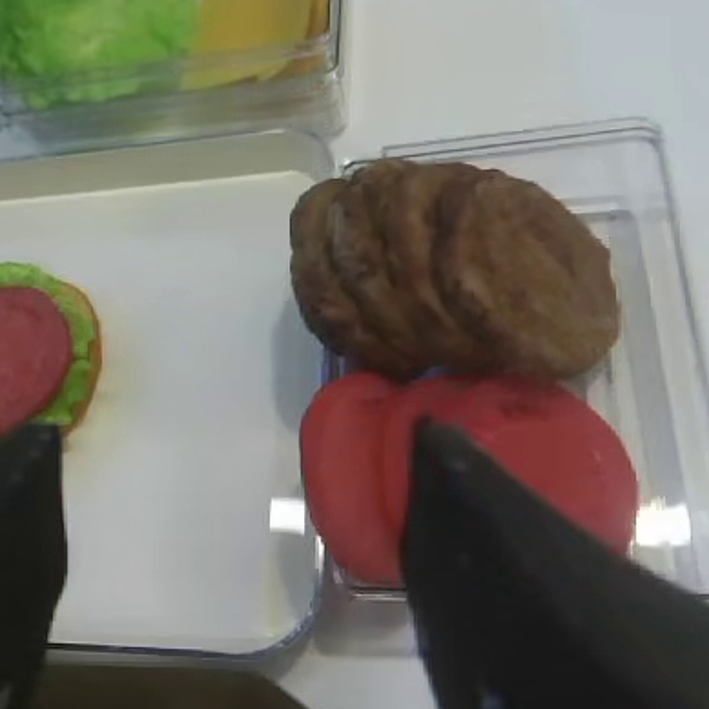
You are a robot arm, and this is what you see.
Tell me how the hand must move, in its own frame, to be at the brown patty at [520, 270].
0.114 metres to the right, then 0.048 metres down, then 0.227 metres forward.

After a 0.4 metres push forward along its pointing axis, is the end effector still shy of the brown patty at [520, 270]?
No.

